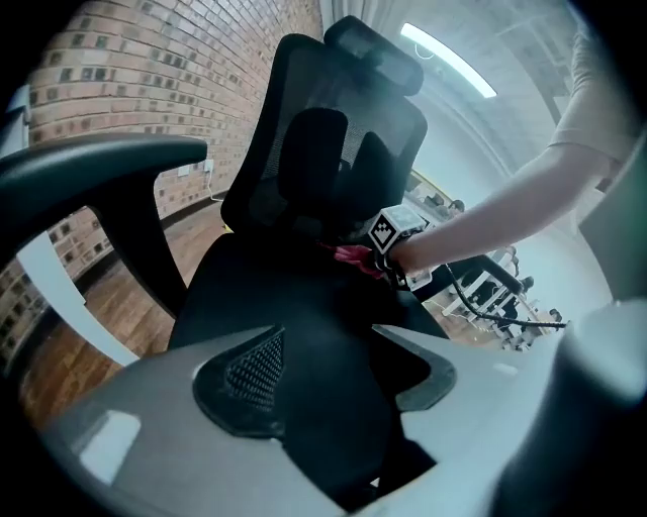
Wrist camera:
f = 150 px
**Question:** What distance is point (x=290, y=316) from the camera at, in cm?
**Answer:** 20.9 cm

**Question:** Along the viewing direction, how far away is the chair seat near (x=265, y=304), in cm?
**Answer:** 20.7 cm

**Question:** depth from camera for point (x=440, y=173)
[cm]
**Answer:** 230.9 cm

